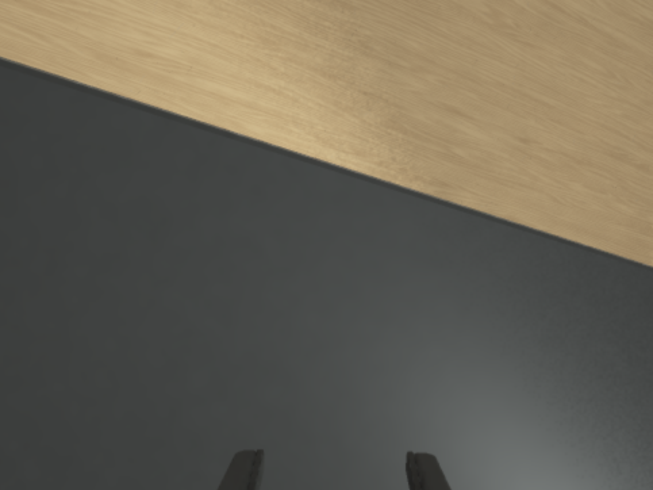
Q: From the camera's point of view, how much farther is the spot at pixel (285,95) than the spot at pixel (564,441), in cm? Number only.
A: 49.3
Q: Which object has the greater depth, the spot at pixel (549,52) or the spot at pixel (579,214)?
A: spot at pixel (579,214)
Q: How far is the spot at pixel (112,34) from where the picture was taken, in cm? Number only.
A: 64.4
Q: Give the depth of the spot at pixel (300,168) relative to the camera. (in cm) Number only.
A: 15.0
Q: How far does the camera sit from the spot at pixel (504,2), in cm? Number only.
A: 75.9
